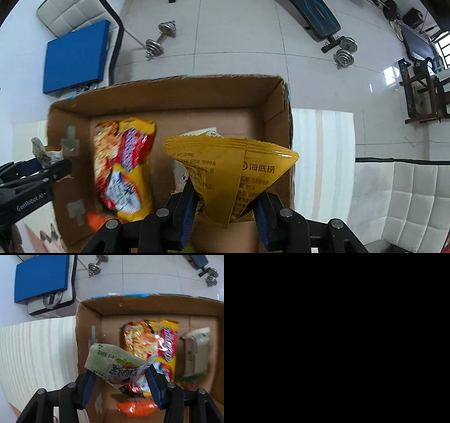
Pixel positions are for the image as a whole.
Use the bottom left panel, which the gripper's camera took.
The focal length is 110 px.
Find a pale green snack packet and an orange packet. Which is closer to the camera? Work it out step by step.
Pale green snack packet: at (118, 364), depth ≈ 8.5 cm
Orange packet: at (137, 408), depth ≈ 16.7 cm
Comparison: 8.5 < 16.7
Answer: pale green snack packet
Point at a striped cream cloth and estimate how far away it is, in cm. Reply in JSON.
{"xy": [31, 353], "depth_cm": 25.3}
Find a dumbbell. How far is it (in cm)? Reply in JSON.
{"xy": [98, 263], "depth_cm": 91.2}
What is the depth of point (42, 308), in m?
0.557
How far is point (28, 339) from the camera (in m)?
0.253
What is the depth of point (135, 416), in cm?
16.9
